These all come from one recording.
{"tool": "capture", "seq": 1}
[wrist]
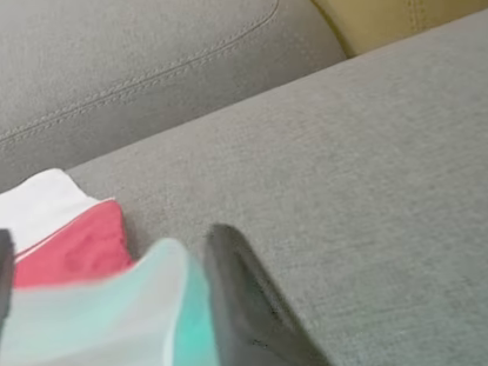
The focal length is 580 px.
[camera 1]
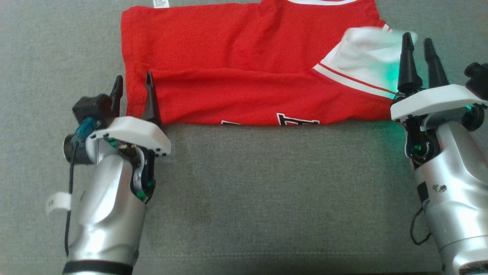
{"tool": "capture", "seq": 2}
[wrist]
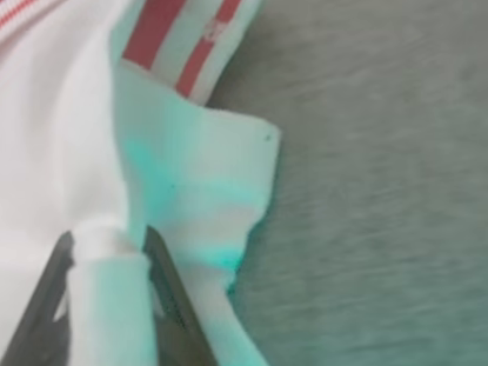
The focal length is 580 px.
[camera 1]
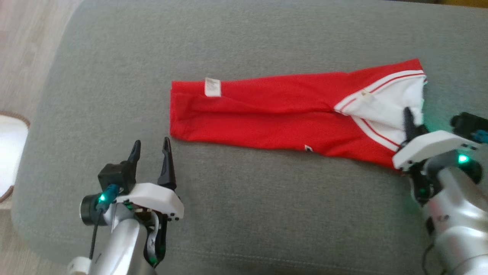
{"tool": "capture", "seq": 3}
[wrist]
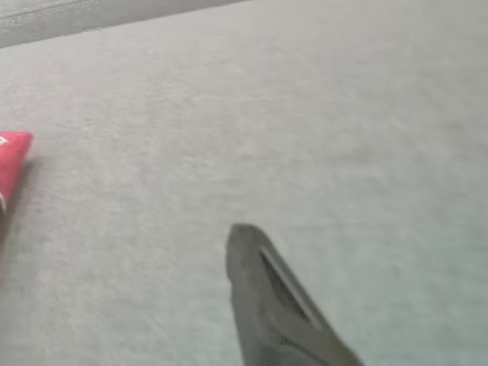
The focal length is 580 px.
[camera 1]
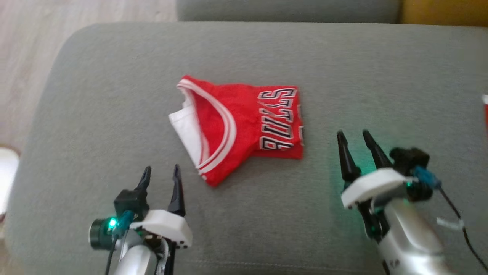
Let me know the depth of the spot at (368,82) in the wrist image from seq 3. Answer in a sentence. The camera is 24.2 centimeters from the spot at (368,82) in the wrist image from seq 3.
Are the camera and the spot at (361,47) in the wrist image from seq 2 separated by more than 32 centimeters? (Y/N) N.
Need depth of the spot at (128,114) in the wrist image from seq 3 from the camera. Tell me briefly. Around 25.1 centimeters.
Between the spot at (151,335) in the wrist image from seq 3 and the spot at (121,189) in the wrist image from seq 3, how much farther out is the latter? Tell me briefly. About 5.0 centimeters further away.
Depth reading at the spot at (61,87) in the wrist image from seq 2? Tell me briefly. 11.0 centimeters or so.
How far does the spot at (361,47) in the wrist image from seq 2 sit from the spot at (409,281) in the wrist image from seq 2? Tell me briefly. Just about 5.5 centimeters.
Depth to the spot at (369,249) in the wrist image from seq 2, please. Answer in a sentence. It's roughly 10.6 centimeters from the lens.
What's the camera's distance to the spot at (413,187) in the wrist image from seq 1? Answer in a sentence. The camera is 20.7 centimeters from the spot at (413,187) in the wrist image from seq 1.
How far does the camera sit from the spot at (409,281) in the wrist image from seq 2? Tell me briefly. Looks like 10.2 centimeters.
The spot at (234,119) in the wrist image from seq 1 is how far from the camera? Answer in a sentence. It's 28.5 centimeters away.
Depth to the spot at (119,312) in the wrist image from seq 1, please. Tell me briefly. Roughly 18.9 centimeters from the viewpoint.
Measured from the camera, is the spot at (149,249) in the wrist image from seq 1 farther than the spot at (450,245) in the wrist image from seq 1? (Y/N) Y.
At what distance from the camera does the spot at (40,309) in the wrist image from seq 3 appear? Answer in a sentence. It's about 17.1 centimeters away.
